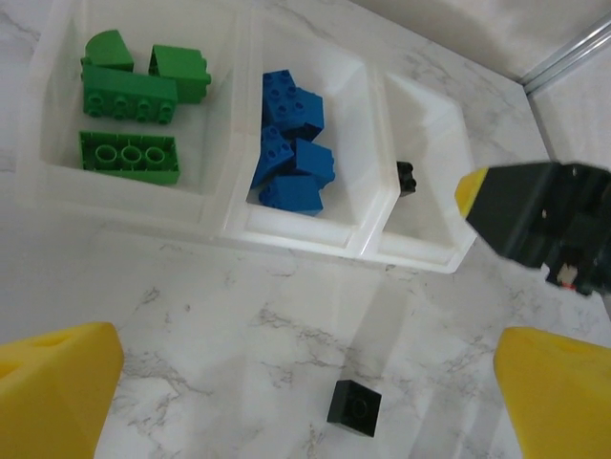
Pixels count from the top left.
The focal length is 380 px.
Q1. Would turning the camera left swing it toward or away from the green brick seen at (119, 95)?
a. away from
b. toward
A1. b

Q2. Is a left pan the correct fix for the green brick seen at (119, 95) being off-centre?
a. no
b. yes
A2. b

